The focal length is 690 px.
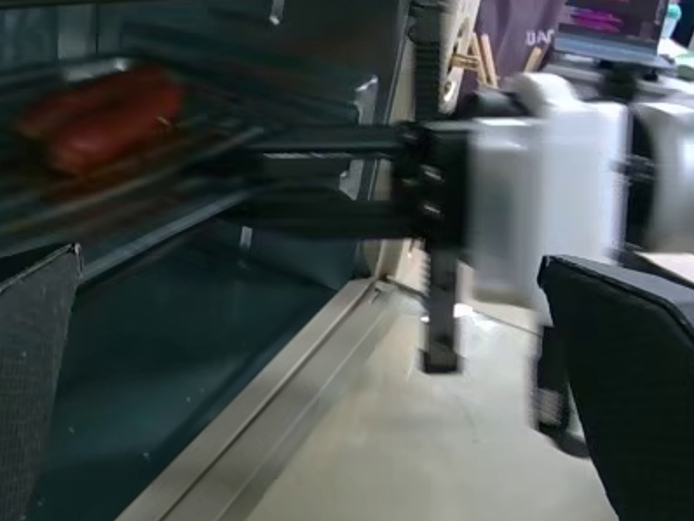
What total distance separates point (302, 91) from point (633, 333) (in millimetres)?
272

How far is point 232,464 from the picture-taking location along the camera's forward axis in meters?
0.250

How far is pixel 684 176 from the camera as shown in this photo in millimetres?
201

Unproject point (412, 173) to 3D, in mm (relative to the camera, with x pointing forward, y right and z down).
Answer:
(208, 19, -26)

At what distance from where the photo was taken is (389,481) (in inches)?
10.91

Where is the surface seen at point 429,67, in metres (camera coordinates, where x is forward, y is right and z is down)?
(0.264, 0.031, -0.074)

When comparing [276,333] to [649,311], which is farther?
[276,333]

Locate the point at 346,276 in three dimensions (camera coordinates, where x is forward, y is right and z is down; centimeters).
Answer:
(38.5, -0.1, 0.8)

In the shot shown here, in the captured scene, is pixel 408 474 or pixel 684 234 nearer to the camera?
pixel 684 234

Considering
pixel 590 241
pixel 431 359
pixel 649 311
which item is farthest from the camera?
pixel 431 359

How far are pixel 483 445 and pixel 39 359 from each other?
0.259 m

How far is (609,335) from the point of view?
8.8 centimetres

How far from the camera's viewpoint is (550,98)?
0.194 m

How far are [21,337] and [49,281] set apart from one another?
0.038 feet

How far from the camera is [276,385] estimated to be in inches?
11.68

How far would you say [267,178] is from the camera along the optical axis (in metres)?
0.237

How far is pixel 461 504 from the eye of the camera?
11.04 inches

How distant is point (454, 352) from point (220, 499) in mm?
96

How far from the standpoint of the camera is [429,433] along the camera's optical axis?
1.009ft

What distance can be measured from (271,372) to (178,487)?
0.081m

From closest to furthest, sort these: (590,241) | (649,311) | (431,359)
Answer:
(649,311)
(590,241)
(431,359)

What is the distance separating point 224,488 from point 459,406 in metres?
0.129

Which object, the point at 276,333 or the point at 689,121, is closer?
the point at 689,121
